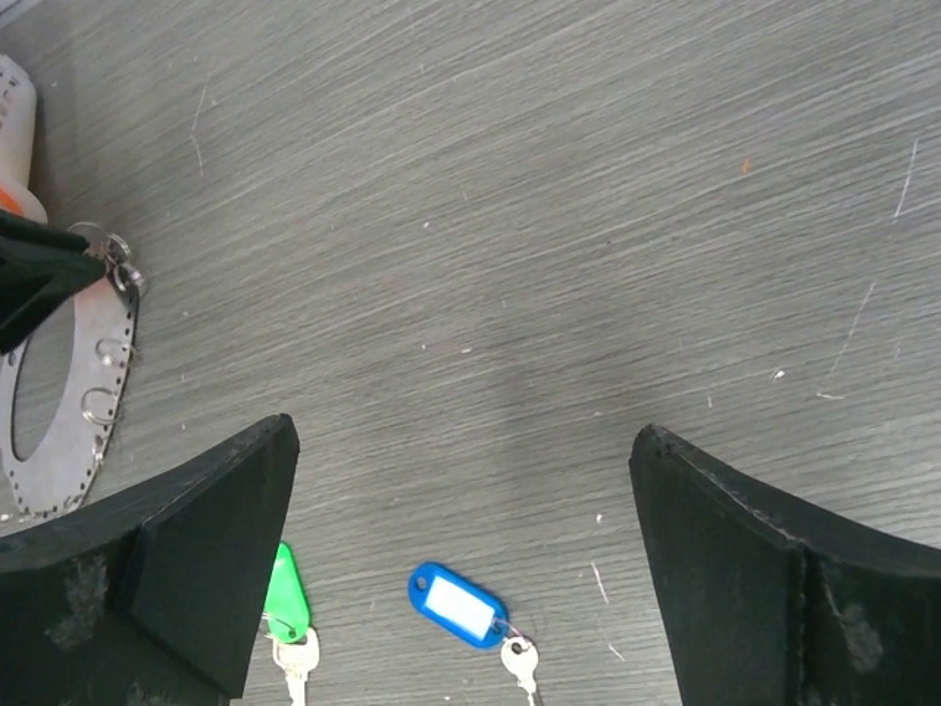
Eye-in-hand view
To put the green key at (287, 617) at the image centre by turning the camera, should the camera turn right or left?
A) right
B) left

B)

In standard image pixel coordinates, would the check x(the green key at (287, 617)) < x(the blue key at (447, 599)) pass?
A) no
B) yes

B)

